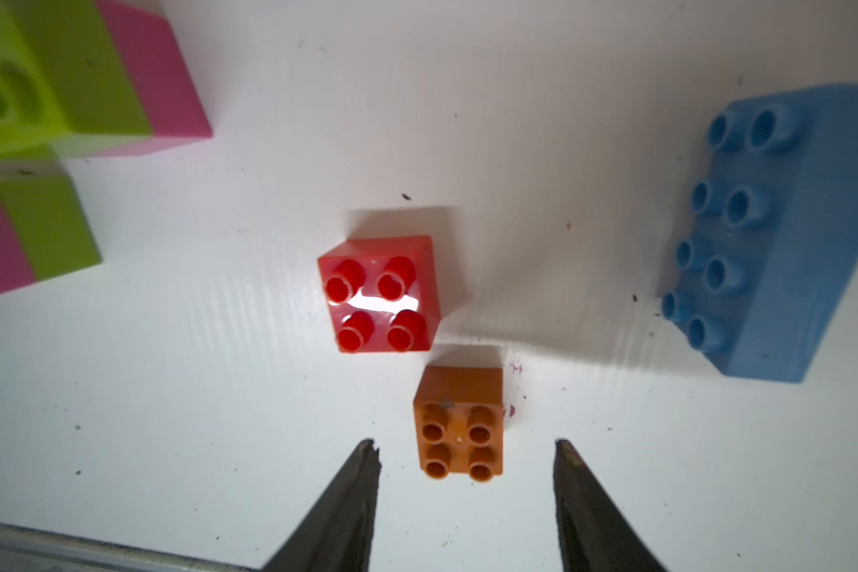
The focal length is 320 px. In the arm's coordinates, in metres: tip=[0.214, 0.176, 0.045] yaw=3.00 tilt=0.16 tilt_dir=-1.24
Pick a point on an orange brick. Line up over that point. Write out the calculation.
Orange brick: at (458, 421)
Spot straight below the gripper: (467, 430)
Gap right in the image ~ -0.003 m
Gap up in the image ~ 0.002 m
Image right, in the arm's axes = (cos(yaw), sin(yaw)) = (cos(3.00), sin(3.00)) = (-0.990, 0.141)
Image up, in the arm's axes = (-sin(yaw), cos(yaw)) = (-0.141, -0.990)
Move = gap right * image right + gap up * image up = -0.003 * (-0.990, 0.141) + 0.002 * (-0.141, -0.990) = (0.003, -0.002) m
New position = tip + move = (0.214, 0.176) + (0.003, -0.002) = (0.217, 0.174) m
Length of the move = sqrt(0.003**2 + (-0.002)**2) = 0.004 m
Already lined up (within 0.02 m)? 0.004 < 0.02, so yes
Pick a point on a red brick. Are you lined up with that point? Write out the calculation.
Red brick: at (382, 292)
Spot straight below the gripper: (467, 430)
Gap right in the image ~ -0.026 m
Gap up in the image ~ 0.046 m
Image right, in the arm's axes = (cos(yaw), sin(yaw)) = (cos(3.00), sin(3.00)) = (-0.990, 0.141)
Image up, in the arm's axes = (-sin(yaw), cos(yaw)) = (-0.141, -0.990)
Move = gap right * image right + gap up * image up = -0.026 * (-0.990, 0.141) + 0.046 * (-0.141, -0.990) = (0.019, -0.049) m
New position = tip + move = (0.214, 0.176) + (0.019, -0.049) = (0.233, 0.127) m
Length of the move = sqrt(0.019**2 + (-0.049)**2) = 0.053 m
Lined up (within 0.02 m)? 0.053 >= 0.02, so no
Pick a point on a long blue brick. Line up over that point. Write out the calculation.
Long blue brick: at (787, 232)
Spot straight below the gripper: (467, 430)
Gap right in the image ~ 0.072 m
Gap up in the image ~ 0.066 m
Image right, in the arm's axes = (cos(yaw), sin(yaw)) = (cos(3.00), sin(3.00)) = (-0.990, 0.141)
Image up, in the arm's axes = (-sin(yaw), cos(yaw)) = (-0.141, -0.990)
Move = gap right * image right + gap up * image up = 0.072 * (-0.990, 0.141) + 0.066 * (-0.141, -0.990) = (-0.081, -0.055) m
New position = tip + move = (0.214, 0.176) + (-0.081, -0.055) = (0.133, 0.121) m
Length of the move = sqrt((-0.081)**2 + (-0.055)**2) = 0.098 m
Already lined up (within 0.02 m)? 0.098 >= 0.02, so no
